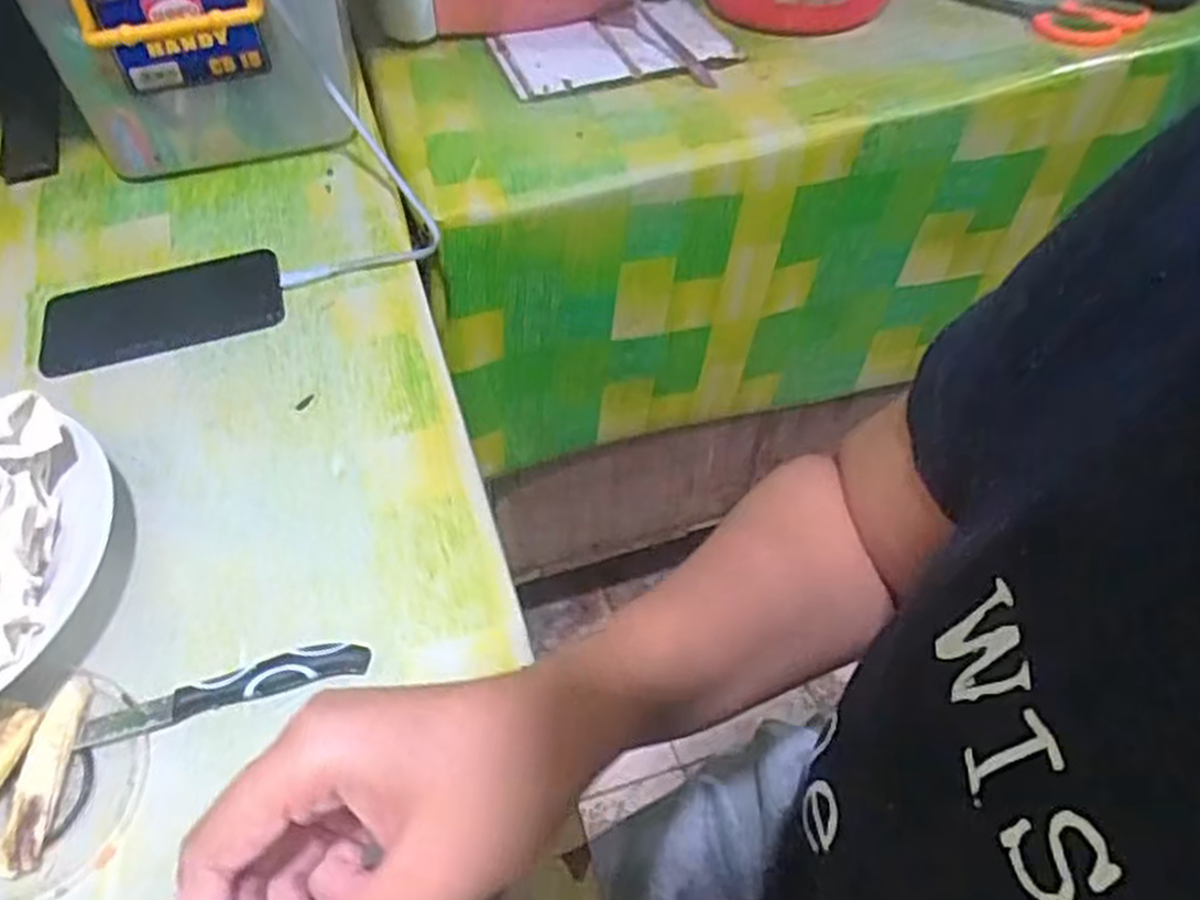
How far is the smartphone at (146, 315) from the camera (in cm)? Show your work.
Edges: (40, 343), (282, 287)
Real size parallel to the image plane ≈ 16.1 cm
Size in the image = √((282 − 40)² + (343 − 287)²) = 248 px
Focal length ≈ 860 px
Depth = focal length × real size / size in the image = 860 × 16.1 / 248 = 55.8 cm
